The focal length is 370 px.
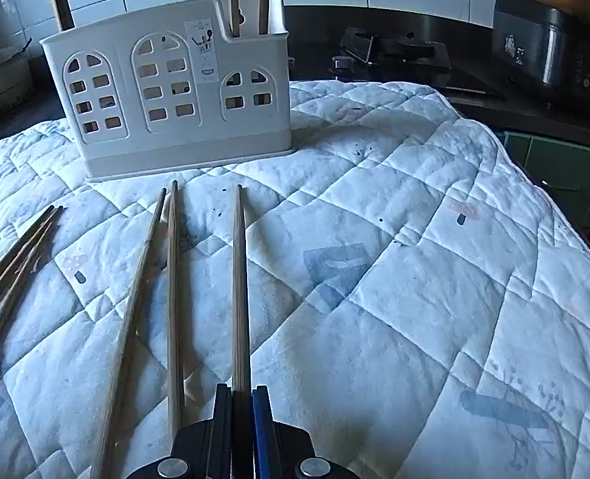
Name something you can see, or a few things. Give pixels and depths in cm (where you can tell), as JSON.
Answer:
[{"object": "dark appliance", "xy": [553, 55]}, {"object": "stove", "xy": [395, 49], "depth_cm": 71.5}]

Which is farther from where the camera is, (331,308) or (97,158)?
(97,158)

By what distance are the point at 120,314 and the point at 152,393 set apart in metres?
0.055

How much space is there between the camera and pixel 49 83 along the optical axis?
860 mm

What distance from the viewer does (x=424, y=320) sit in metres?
0.178

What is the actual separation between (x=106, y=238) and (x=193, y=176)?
3.61 inches

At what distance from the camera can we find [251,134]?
0.992 ft

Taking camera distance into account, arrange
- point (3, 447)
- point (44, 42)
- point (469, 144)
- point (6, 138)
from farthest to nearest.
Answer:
point (6, 138)
point (469, 144)
point (44, 42)
point (3, 447)

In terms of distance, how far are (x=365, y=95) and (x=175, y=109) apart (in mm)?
275

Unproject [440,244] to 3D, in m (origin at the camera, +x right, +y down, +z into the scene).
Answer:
(0.092, 0.000, 0.225)

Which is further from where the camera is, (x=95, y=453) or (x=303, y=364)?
(x=303, y=364)

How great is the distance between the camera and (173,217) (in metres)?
0.240

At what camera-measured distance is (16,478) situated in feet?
0.333

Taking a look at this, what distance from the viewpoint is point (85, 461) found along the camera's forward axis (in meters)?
0.114

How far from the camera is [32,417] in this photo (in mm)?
126

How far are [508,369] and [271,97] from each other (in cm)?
25.1

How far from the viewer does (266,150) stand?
0.314 m

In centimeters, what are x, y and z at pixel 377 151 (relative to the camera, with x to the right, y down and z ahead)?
(7.5, -8.0, 32.5)
